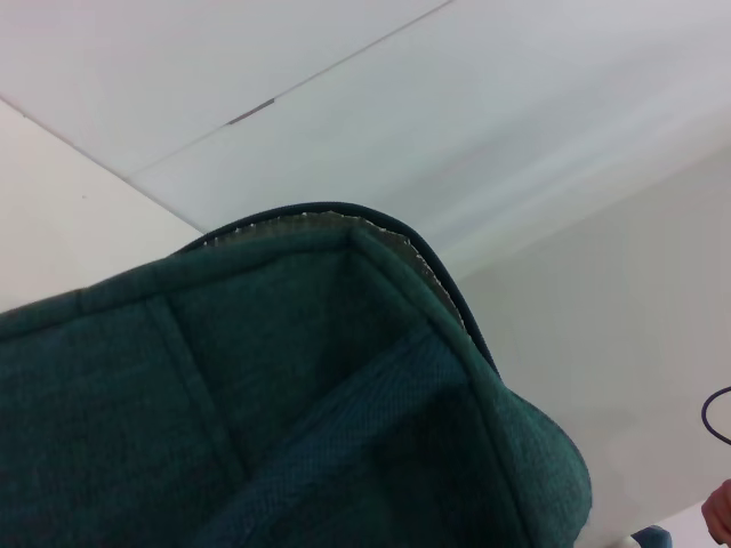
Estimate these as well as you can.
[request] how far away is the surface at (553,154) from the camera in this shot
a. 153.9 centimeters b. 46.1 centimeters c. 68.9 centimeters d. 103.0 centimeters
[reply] d.
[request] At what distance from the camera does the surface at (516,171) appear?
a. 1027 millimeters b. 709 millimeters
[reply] a.
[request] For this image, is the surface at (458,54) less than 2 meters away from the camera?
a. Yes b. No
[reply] a.
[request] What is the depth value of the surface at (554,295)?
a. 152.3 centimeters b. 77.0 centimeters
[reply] a.
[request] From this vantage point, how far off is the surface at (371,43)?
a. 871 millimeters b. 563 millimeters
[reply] b.
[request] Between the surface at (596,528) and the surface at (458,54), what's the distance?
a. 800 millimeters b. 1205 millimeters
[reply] b.
